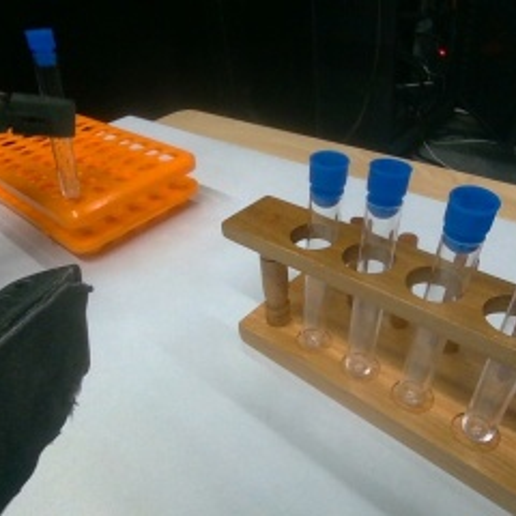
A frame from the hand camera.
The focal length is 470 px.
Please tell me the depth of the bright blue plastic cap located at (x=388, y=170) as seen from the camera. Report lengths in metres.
0.180 metres.

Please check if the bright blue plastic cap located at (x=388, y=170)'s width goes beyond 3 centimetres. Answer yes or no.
no

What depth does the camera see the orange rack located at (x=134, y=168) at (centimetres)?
The camera is 39.2 centimetres from the orange rack located at (x=134, y=168).

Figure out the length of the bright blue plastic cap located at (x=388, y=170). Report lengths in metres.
Somewhere around 0.023 metres.

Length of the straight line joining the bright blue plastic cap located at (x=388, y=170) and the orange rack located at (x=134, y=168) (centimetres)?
Roughly 26.7 centimetres in a straight line.

